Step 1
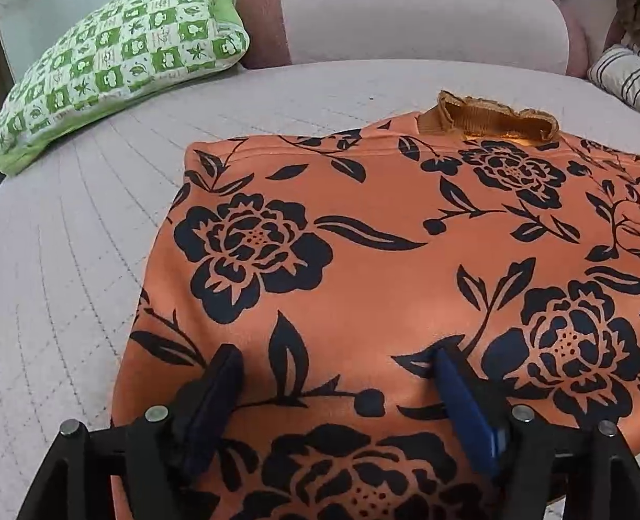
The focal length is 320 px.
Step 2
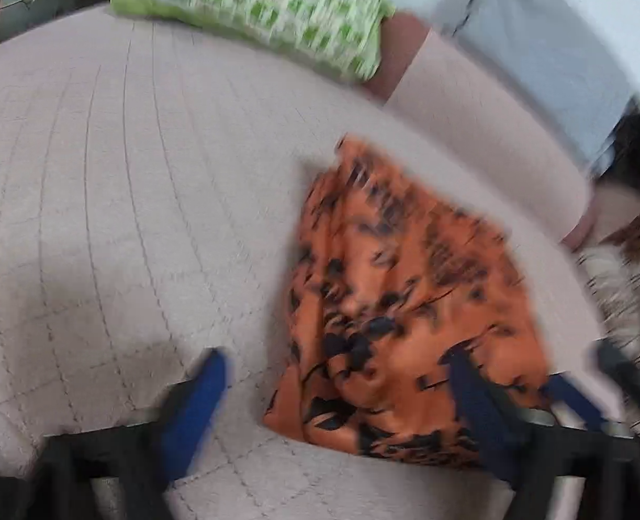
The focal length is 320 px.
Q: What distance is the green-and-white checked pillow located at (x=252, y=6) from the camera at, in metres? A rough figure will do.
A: 0.38
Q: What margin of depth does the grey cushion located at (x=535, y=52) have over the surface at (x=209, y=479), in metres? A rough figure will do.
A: 0.41
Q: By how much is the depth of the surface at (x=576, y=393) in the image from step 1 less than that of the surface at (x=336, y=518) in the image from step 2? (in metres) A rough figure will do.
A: 0.05
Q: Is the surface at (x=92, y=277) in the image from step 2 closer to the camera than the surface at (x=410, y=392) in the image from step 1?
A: no
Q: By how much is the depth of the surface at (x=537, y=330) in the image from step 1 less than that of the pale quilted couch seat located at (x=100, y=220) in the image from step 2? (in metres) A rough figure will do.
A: 0.06
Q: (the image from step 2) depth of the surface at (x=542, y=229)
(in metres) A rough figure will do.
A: 0.64
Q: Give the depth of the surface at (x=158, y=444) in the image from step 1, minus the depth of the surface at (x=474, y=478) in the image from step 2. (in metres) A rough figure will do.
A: -0.12
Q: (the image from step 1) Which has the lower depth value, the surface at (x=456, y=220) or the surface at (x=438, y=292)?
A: surface at (x=438, y=292)
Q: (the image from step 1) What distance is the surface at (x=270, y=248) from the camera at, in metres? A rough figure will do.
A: 0.15
